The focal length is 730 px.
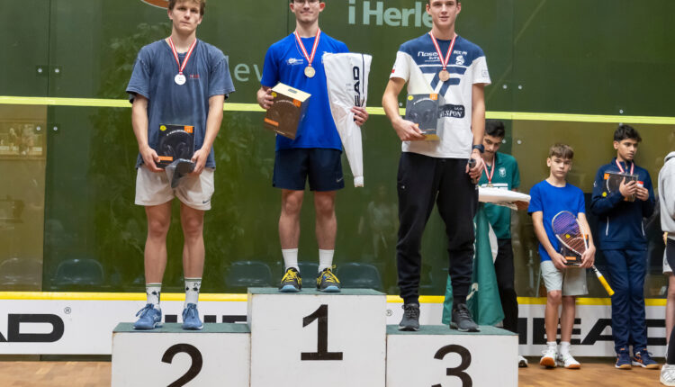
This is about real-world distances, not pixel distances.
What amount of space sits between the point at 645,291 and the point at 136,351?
4.08m

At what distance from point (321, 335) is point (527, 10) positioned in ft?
11.1

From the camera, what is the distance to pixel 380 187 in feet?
18.1

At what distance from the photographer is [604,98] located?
5770mm

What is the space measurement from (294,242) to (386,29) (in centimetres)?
226

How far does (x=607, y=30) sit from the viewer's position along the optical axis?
5.78 metres

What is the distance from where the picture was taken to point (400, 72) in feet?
12.1

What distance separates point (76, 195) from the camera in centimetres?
529

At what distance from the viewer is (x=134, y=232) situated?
17.4 ft

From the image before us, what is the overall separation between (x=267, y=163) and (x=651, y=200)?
2946 millimetres

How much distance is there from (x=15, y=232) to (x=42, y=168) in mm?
493

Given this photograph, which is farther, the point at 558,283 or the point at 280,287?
the point at 558,283

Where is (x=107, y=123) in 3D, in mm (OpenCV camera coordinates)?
(-1666, -505, 5312)

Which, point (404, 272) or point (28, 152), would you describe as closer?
point (404, 272)

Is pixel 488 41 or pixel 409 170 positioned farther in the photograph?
pixel 488 41

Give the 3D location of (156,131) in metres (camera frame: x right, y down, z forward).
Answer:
(-0.89, -0.30, 3.60)

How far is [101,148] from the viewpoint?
209 inches

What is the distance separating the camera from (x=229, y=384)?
11.5 ft

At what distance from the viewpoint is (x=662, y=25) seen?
19.1ft

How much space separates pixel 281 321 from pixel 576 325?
2955 mm

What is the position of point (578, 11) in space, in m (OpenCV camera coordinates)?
(1.89, -1.43, 5.75)
